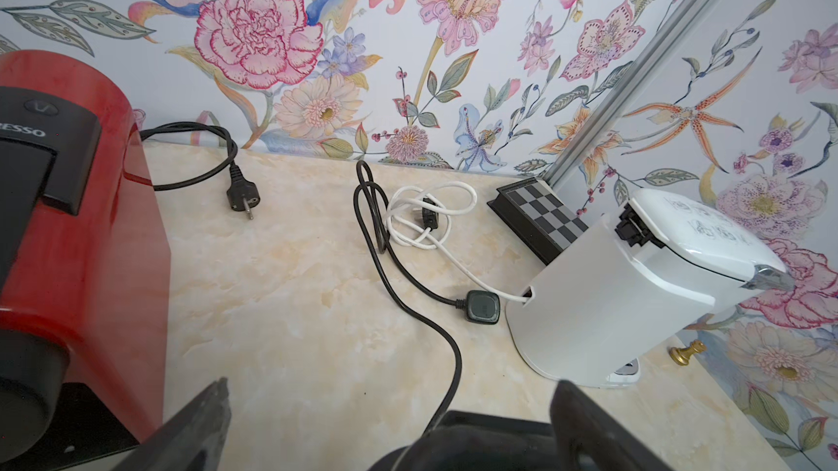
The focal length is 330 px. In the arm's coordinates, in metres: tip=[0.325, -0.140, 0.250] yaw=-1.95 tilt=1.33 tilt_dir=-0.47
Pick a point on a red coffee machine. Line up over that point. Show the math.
Red coffee machine: at (50, 246)
Spot straight below the gripper: below the image
Error right in the image ~ -0.137 m
Error up in the image ~ 0.060 m
Image right, in the arm's axes = (cos(yaw), sin(yaw)) = (cos(-1.95), sin(-1.95)) = (-0.370, -0.929)
Image up, in the arm's axes = (-sin(yaw), cos(yaw)) = (0.929, -0.370)
Move = error right * image right + error up * image up = -0.137 * (-0.370, -0.929) + 0.060 * (0.929, -0.370) = (0.106, 0.105) m
Target = tip + move = (0.325, -0.140) + (0.106, 0.105) = (0.431, -0.035) m
Length of the move = sqrt(0.106**2 + 0.105**2) = 0.149 m
Lined up to begin with (within 0.02 m)? 0.149 >= 0.02, so no
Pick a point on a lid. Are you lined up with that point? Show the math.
Lid: at (698, 232)
Spot straight below the gripper: below the image
Error right in the image ~ 0.316 m
Error up in the image ~ 0.186 m
Image right, in the arm's axes = (cos(yaw), sin(yaw)) = (cos(-1.95), sin(-1.95)) = (-0.370, -0.929)
Image up, in the arm's axes = (-sin(yaw), cos(yaw)) = (0.929, -0.370)
Move = error right * image right + error up * image up = 0.316 * (-0.370, -0.929) + 0.186 * (0.929, -0.370) = (0.056, -0.362) m
Target = tip + move = (0.325, -0.140) + (0.056, -0.362) = (0.381, -0.502) m
Length of the move = sqrt(0.056**2 + (-0.362)**2) = 0.366 m
Lined up (within 0.02 m)? 0.366 >= 0.02, so no
